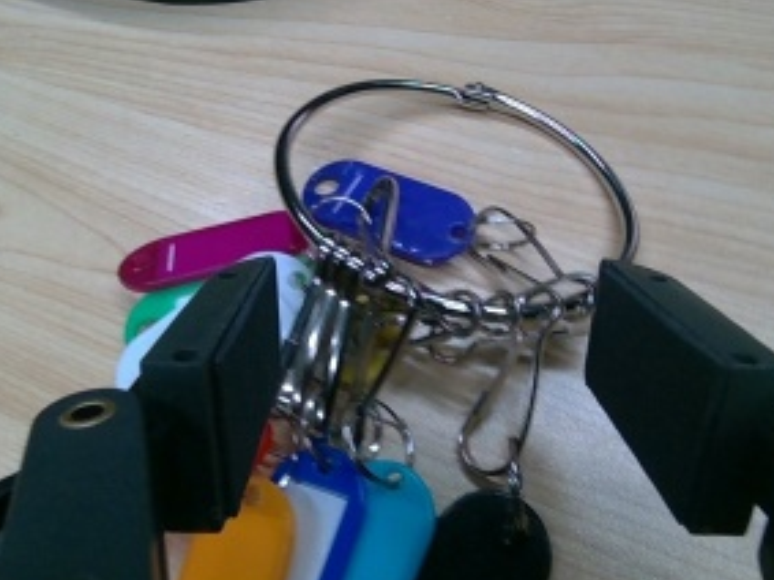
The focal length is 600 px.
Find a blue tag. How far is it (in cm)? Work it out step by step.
Position in the image: (397, 529)
Endpoints: (363, 534), (426, 549)
Size in pixels = sqrt((426 - 363)^2 + (549 - 534)^2) = 65 px
Real size: about 1.2 cm
Distance = focal length * real size / size in pixels = 600 * 1.2 / 65 = 11.1 cm
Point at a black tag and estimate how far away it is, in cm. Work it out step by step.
Position in the image: (488, 564)
Endpoints: (430, 551), (551, 551)
Size in pixels = 551 - 430 = 121 px
Real size: about 2.2 cm
Distance = focal length * real size / size in pixels = 600 * 2.2 / 121 = 10.9 cm
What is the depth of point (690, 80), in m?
0.179
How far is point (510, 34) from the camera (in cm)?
19.3
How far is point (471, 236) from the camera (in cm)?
14.2
